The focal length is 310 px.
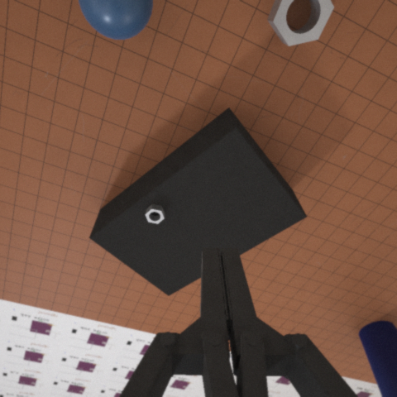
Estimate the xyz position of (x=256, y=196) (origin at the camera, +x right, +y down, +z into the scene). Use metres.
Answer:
(0.044, -0.002, 0.235)

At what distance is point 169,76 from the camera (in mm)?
224

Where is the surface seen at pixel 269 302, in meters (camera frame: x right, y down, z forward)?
(0.086, 0.126, 0.375)

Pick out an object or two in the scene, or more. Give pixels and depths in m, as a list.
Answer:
- nut [153, 217]: 0.239 m
- box [198, 206]: 0.239 m

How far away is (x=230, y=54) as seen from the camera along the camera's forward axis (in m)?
0.218

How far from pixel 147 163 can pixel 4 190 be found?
0.134 m

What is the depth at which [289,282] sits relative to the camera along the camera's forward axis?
356 mm

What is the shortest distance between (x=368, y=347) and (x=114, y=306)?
32.0 cm

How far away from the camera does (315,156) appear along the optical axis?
26.6cm

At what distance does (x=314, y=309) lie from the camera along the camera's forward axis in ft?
1.266

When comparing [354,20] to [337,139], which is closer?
[354,20]

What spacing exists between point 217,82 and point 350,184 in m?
0.154

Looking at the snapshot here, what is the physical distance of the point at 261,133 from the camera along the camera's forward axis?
25.2cm

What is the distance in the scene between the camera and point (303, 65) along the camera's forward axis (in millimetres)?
224

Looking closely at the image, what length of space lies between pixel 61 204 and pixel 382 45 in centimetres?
28.9

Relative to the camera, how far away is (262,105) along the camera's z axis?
239 millimetres
